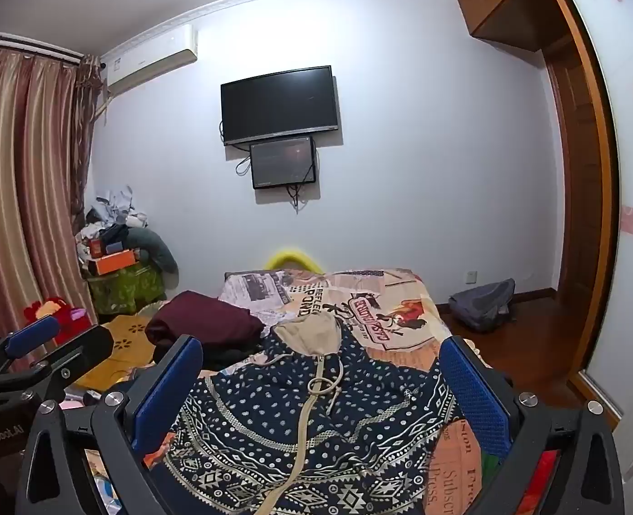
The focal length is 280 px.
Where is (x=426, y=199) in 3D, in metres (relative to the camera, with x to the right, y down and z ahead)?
(0.701, -0.367, 1.667)

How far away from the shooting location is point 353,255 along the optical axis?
1.790 m

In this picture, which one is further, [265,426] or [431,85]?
[431,85]

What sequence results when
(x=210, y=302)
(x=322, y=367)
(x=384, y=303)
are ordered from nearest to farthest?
(x=322, y=367) < (x=210, y=302) < (x=384, y=303)

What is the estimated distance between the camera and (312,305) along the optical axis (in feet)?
3.029

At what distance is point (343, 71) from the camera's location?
149.9 centimetres

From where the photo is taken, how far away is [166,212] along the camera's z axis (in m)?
1.804

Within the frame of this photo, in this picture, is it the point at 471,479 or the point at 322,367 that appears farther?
the point at 322,367

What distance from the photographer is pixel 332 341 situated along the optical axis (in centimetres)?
62.1

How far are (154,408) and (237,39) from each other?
7.052 feet

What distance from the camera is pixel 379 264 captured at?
5.880ft

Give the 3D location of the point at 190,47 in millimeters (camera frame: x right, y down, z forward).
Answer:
(-876, -1452, 1397)

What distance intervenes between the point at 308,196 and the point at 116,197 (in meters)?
1.534

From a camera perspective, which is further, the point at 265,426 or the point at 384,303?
the point at 384,303

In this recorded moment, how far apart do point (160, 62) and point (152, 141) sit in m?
0.614

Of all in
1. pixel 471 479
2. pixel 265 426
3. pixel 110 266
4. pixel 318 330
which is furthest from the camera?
pixel 110 266

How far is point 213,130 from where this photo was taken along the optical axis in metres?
1.647

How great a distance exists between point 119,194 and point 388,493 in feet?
7.839

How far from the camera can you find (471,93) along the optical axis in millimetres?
1458

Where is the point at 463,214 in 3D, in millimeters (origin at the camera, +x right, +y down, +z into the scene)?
(971, -290, 1669)

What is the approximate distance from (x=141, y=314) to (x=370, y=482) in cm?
132.6

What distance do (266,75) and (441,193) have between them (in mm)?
1346

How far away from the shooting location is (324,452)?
0.314 meters
